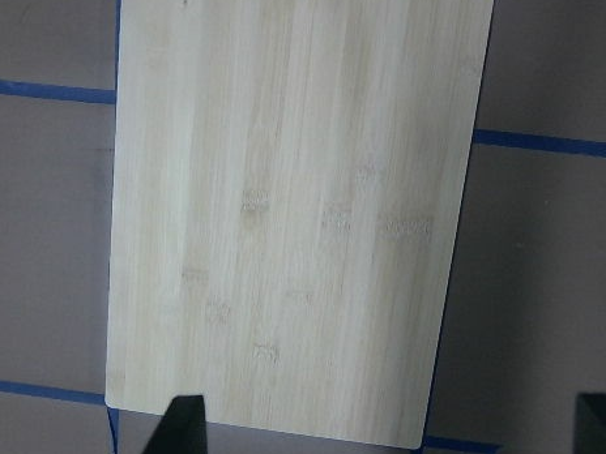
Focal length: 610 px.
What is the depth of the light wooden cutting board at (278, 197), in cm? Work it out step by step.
Physical size ≈ 24.2 cm
Opposite edges: (113, 177), (455, 220)
Size in the image = sqrt((455 - 113)^2 + (220 - 177)^2) = 345 px
Distance = focal length * physical size / size in the image = 610 * 24.2 / 345 = 42.8 cm
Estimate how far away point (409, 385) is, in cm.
44.7
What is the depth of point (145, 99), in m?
0.415
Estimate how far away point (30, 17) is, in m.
0.415
